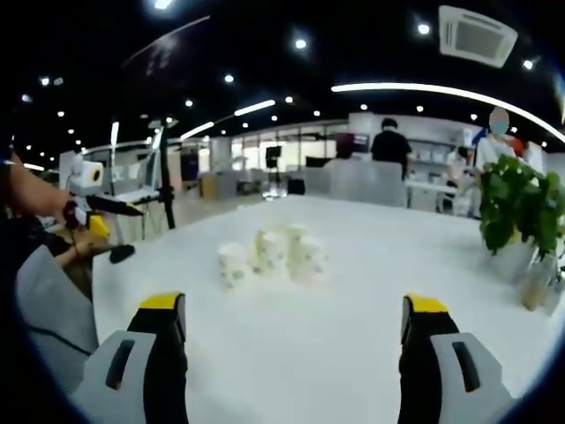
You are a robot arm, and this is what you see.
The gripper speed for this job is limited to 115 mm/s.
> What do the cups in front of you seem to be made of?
They seem to be made of paper.
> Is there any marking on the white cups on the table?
Yes, they have small, blurry greenish or brownish markings printed on them.
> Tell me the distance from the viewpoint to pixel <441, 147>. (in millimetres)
3244
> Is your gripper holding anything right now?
No, your gripper is open and there is nothing between its fingers.
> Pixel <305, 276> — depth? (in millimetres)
331
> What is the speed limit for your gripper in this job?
The gripper speed limit is 115 mm/s.
